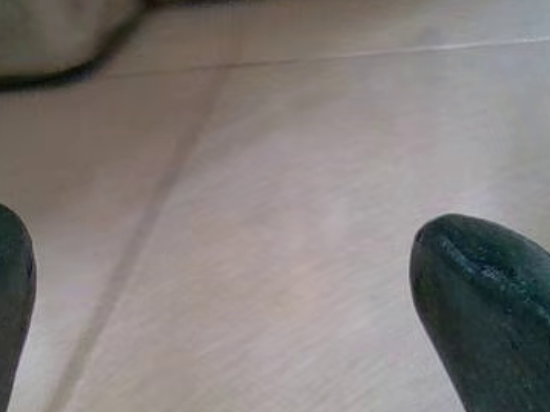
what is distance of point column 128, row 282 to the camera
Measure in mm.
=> 217
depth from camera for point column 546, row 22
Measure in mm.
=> 342
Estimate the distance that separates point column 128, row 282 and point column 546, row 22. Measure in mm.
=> 260
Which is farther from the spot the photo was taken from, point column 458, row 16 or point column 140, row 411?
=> point column 458, row 16
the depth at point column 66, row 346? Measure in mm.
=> 195
